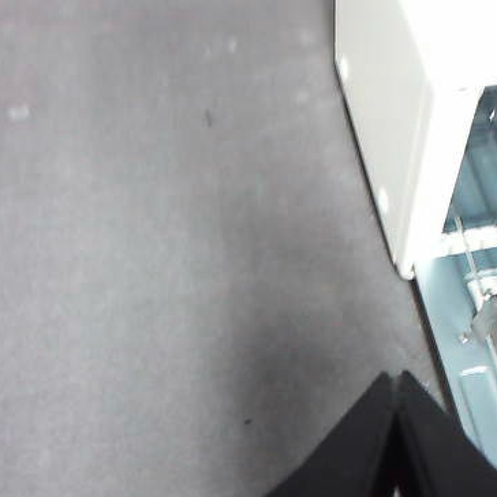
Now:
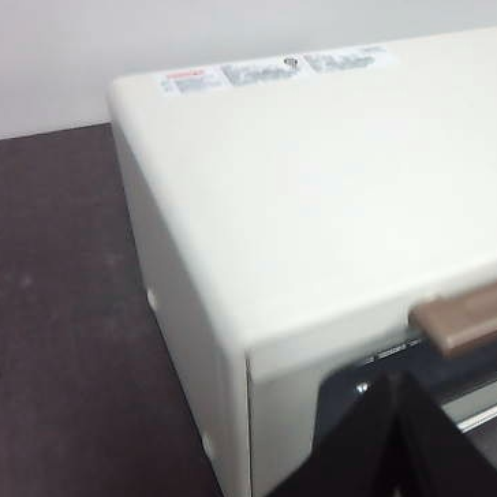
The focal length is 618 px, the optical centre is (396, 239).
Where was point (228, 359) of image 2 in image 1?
[433, 95]
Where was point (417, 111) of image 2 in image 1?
out of view
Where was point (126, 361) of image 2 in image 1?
[314, 128]
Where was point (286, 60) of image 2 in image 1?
out of view
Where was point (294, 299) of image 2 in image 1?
out of view
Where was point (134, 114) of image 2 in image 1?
out of view
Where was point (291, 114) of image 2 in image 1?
out of view
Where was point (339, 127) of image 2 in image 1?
out of view
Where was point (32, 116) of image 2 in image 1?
out of view
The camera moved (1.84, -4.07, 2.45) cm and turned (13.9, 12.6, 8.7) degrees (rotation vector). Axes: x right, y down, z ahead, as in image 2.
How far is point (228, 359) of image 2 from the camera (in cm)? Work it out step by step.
Match in image 1: (433, 95)
Lens distortion: small
Without the rotation = (433, 95) rotated by (-13.9, -12.6, -8.7) degrees = (286, 253)
Shift in y = 253 - 359 = -106 px
Pixels from centre = 253 - 239 = 14 px
Depth = (focal length * move down - pixels from centre * move ahead) / shift = (618 * (-4.07) - 14 * 2.45) / (-106) = (-2515.26 - 34.3) / (-106) = -2549.56 / (-106) = 24.1 cm
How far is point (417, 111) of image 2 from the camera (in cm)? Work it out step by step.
Match in image 1: out of view, so can't triangulate
Depth by eye: about 36.9 cm
